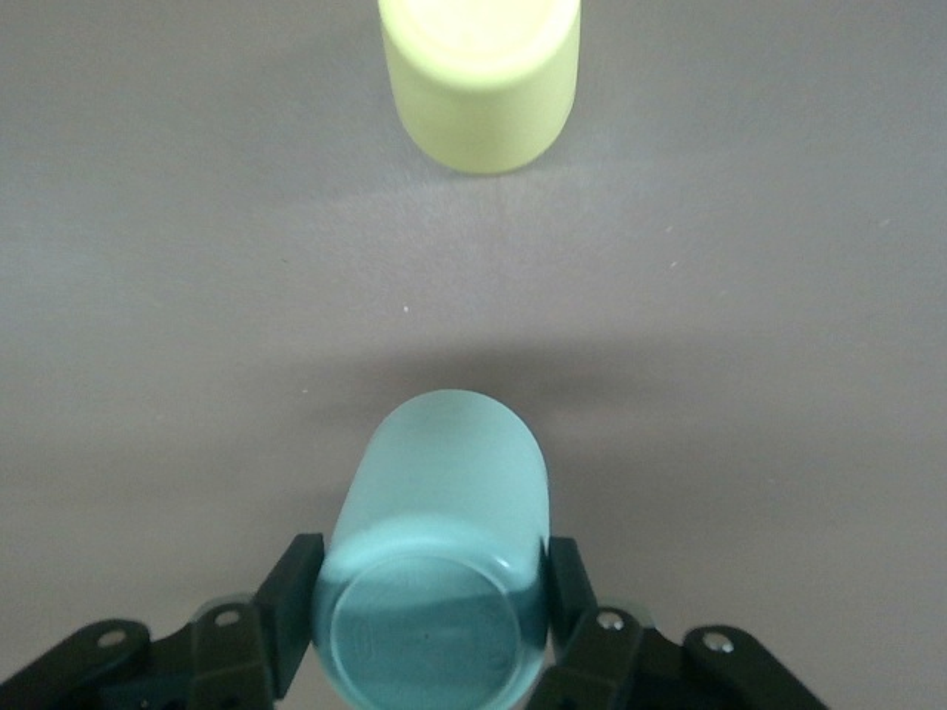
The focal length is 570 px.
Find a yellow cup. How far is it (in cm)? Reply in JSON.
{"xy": [477, 76], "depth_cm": 15.8}
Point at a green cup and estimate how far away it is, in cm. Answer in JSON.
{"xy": [440, 562], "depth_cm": 13.0}
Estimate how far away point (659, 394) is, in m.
0.245
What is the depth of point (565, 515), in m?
0.254
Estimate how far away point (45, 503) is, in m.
0.261
